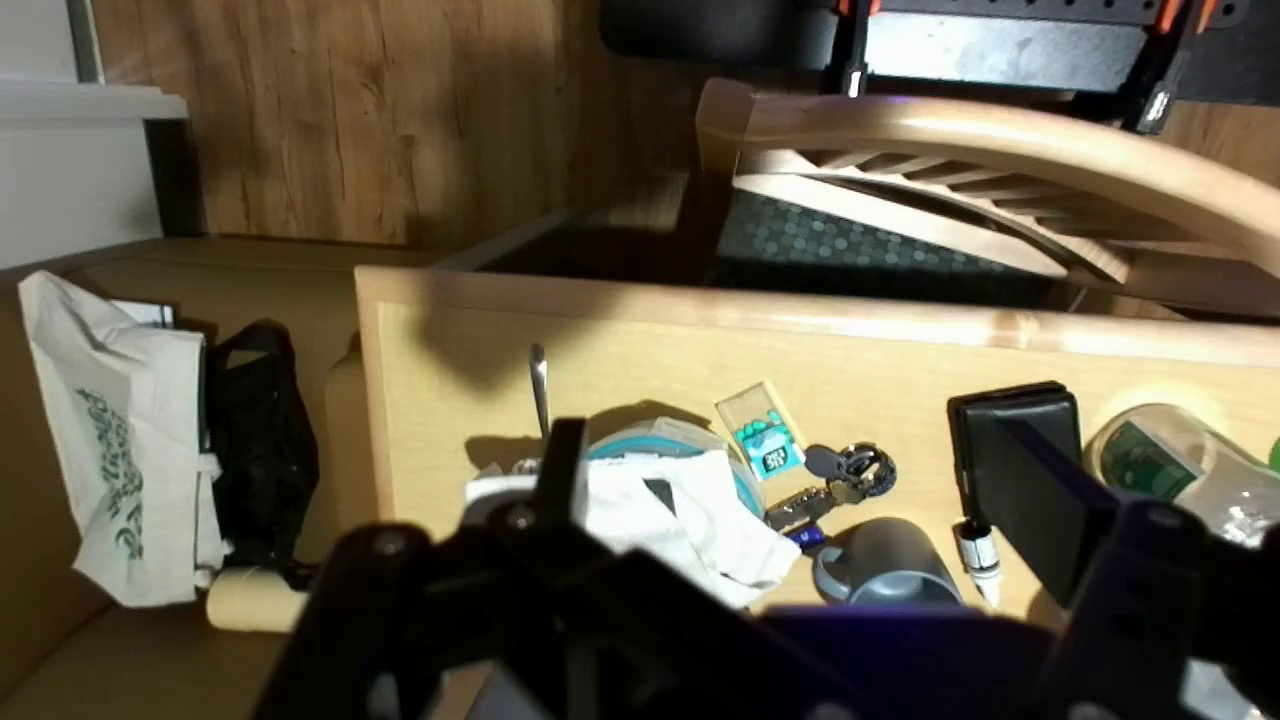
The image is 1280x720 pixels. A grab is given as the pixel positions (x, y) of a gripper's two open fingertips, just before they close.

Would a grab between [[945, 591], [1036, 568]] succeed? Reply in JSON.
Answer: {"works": true}

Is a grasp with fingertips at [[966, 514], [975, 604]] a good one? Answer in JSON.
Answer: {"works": false, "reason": "blocked"}

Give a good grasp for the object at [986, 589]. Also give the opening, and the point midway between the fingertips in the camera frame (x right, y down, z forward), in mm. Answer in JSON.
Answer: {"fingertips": [[956, 598], [995, 516]], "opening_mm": 80, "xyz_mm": [260, 155, 578]}

